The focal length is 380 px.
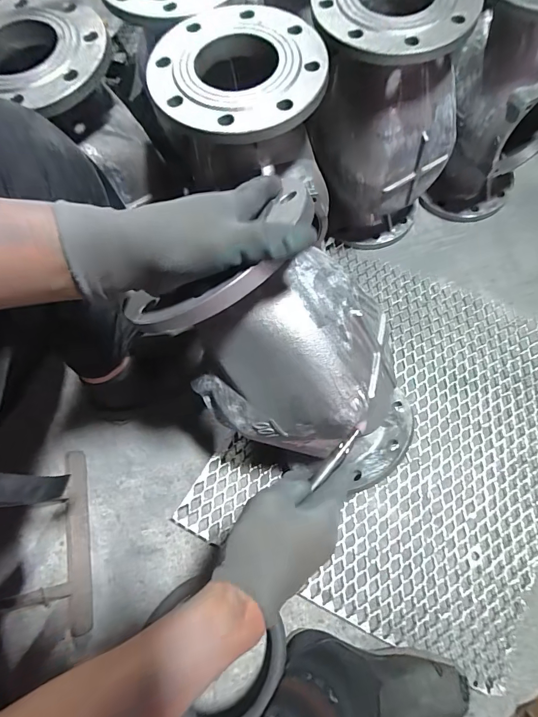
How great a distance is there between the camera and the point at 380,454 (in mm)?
528

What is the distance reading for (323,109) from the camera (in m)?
0.62

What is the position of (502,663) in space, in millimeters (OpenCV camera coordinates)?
(352, 461, 497)

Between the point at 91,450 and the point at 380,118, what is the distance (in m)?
0.72

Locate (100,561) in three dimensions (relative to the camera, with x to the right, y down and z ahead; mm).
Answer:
(-280, 350, 652)

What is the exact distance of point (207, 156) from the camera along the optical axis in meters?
0.55

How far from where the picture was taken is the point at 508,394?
642 millimetres

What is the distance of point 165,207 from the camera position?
29.9 centimetres

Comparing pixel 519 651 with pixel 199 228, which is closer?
pixel 199 228

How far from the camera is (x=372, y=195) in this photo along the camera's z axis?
0.64m

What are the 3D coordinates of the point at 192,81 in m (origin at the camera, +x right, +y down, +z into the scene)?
(-0.085, -0.325, 0.490)

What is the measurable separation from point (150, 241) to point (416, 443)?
1.790 ft

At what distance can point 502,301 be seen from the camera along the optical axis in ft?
2.32

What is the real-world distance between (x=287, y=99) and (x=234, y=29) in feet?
0.50

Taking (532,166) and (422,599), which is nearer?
(422,599)

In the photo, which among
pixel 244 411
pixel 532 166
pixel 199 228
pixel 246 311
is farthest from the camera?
pixel 532 166

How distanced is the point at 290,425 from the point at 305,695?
35.7 cm

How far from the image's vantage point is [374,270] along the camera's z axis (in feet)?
2.54

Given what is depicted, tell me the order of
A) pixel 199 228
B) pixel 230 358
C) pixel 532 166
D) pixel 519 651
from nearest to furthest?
pixel 199 228, pixel 230 358, pixel 519 651, pixel 532 166

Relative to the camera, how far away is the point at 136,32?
76.5 cm

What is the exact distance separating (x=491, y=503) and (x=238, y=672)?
48.7 cm

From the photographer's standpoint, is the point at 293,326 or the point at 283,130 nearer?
the point at 293,326

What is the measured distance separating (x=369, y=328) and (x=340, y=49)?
0.36 meters
